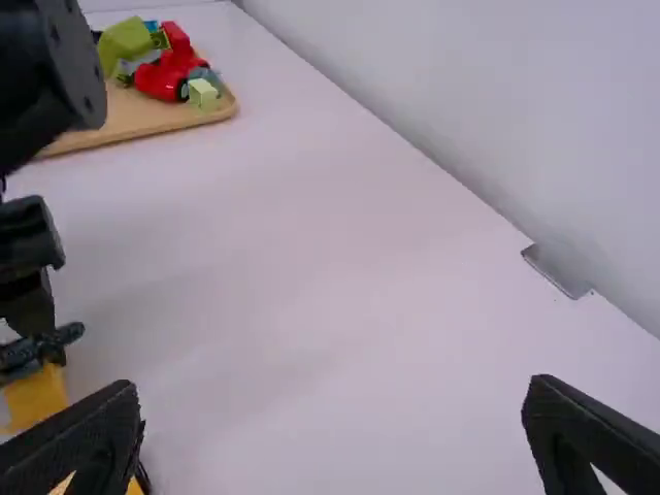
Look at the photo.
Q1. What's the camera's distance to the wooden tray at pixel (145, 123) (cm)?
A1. 45.9 cm

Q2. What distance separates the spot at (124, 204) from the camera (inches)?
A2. 14.8 in

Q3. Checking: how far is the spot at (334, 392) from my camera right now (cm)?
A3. 27.9 cm

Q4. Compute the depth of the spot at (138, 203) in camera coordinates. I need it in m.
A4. 0.378 m

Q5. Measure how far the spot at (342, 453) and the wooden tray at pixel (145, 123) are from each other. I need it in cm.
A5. 40.6 cm

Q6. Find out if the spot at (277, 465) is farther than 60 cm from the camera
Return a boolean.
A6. False

